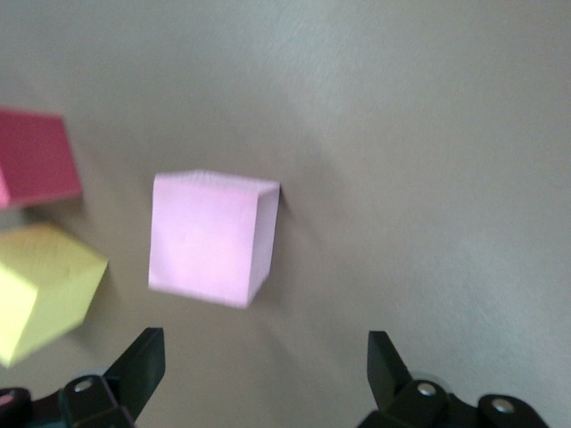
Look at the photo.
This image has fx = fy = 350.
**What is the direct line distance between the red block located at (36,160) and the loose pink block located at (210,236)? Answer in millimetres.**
approx. 143 mm

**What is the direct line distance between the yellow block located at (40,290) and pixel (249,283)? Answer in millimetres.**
approx. 134 mm

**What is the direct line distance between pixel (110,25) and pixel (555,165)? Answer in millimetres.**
approx. 303 mm

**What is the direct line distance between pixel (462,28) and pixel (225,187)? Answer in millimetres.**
approx. 168 mm

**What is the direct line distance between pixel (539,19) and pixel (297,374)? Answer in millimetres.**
approx. 275 mm

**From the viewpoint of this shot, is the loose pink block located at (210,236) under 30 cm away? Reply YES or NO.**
YES

